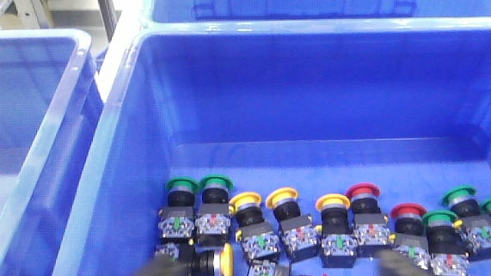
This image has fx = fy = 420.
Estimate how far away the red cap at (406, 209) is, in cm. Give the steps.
True size ≈ 3.6 cm
Edges: (390, 211), (425, 208)
Size in the image = sqrt((425 - 390)^2 + (211 - 208)^2) = 35 px
Distance from the camera = focal length * true size / size in the image = 420 * 3.6 / 35 = 43.2 cm
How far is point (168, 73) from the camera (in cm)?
46.1
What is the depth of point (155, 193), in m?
0.445
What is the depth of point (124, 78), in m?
0.381
